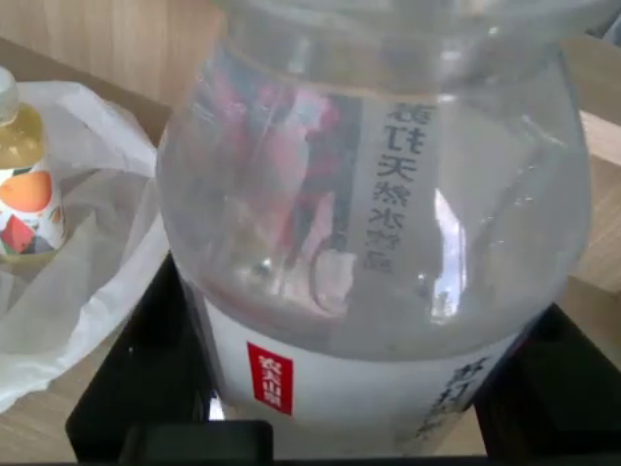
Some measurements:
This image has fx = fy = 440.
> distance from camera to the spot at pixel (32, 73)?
Approximately 22.0 inches.
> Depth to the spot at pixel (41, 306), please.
Approximately 14.7 inches.
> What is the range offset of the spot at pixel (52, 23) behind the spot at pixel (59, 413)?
Approximately 7.4 inches.
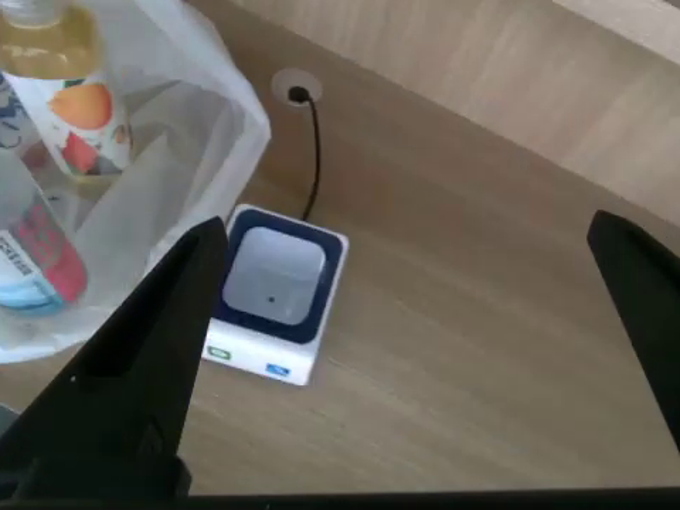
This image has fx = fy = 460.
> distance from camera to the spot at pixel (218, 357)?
Approximately 15.1 inches.
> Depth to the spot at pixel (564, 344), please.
Approximately 18.9 inches.
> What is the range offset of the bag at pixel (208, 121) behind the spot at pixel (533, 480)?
Approximately 2.8 inches.
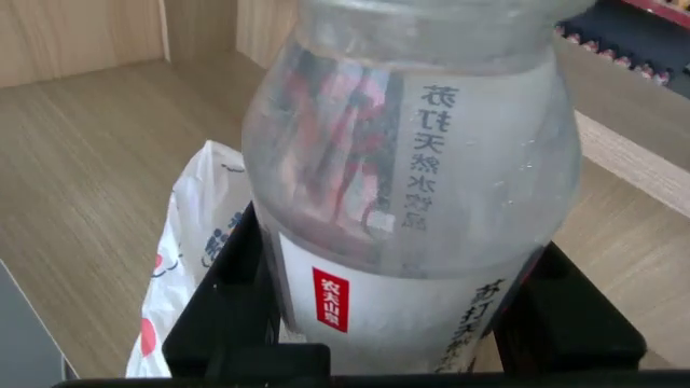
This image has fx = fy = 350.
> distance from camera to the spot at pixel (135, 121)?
Approximately 19.6 inches.
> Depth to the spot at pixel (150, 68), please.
Approximately 23.5 inches.
